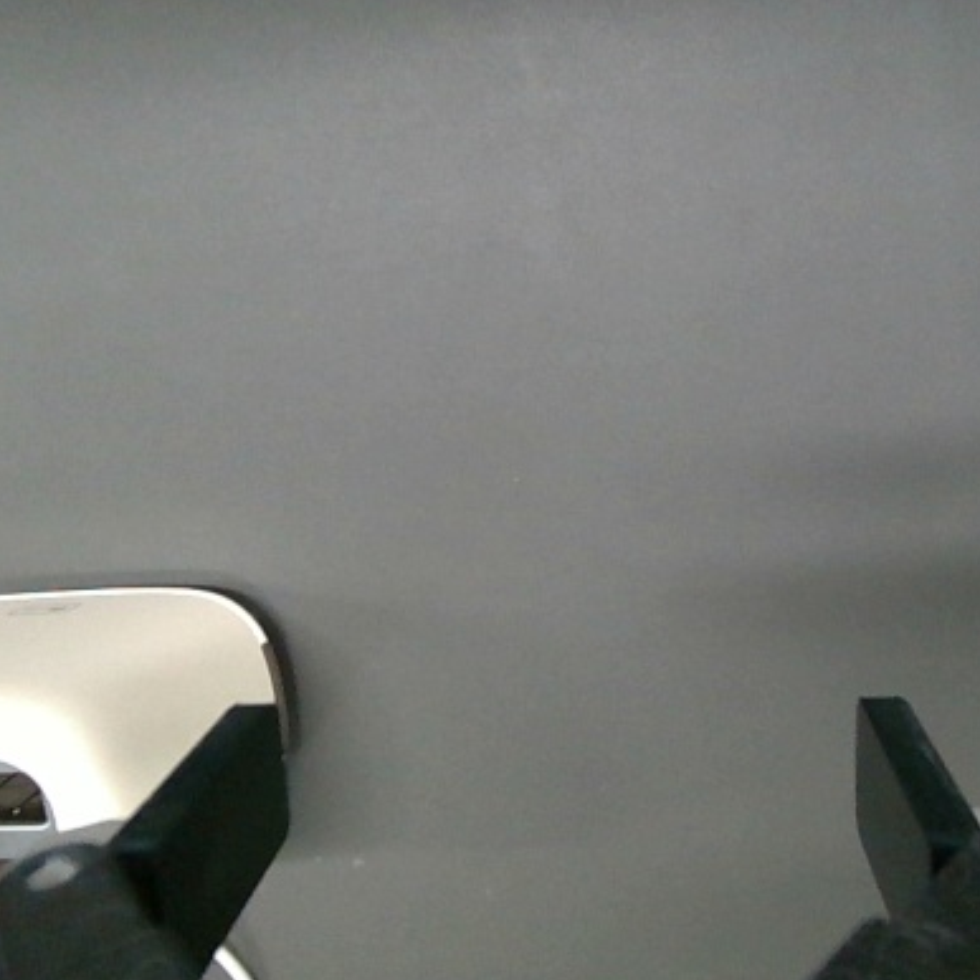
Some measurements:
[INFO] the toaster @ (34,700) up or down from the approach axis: Down.
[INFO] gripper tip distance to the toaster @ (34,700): 0.38 m.
